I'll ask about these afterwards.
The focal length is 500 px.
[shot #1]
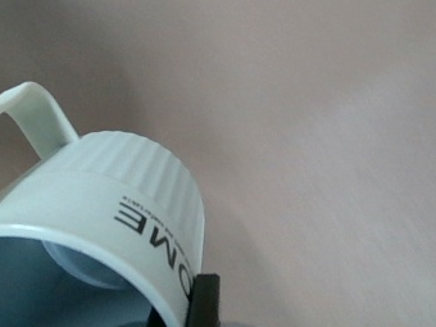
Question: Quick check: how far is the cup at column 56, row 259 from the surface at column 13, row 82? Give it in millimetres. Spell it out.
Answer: one hundred twenty-three millimetres

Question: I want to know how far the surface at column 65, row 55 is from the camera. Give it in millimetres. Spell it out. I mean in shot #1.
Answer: two hundred eighty-five millimetres

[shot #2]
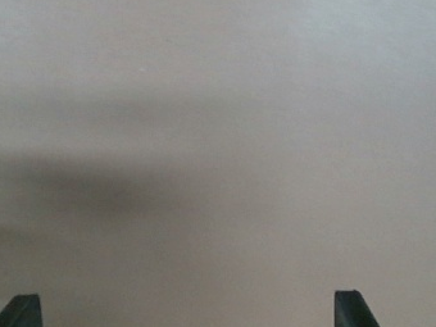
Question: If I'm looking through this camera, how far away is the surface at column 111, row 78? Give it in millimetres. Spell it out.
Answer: five hundred millimetres

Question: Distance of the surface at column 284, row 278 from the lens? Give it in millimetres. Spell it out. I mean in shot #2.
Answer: five hundred thirty-seven millimetres

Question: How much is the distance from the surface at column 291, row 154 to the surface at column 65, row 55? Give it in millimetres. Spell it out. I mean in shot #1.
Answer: one hundred forty-four millimetres

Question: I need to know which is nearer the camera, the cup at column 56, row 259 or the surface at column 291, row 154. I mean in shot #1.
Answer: the cup at column 56, row 259

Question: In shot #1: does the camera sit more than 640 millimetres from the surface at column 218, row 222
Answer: no

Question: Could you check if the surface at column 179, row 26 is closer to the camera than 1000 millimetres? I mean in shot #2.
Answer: yes

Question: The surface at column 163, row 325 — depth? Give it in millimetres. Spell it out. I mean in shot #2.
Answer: five hundred fifty-eight millimetres

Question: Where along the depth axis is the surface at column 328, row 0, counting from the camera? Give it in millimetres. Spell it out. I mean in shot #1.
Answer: two hundred seventy-seven millimetres

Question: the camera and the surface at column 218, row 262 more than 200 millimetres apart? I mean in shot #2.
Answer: yes

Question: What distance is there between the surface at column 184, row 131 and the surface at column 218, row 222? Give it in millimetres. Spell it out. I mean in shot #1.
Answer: fifty-eight millimetres

